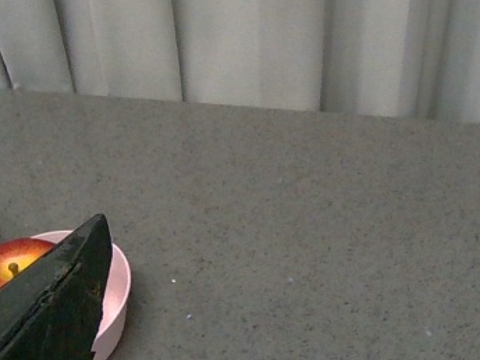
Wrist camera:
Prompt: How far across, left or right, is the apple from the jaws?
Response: left 18.9 cm

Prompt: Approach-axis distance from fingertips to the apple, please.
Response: approximately 18.8 cm

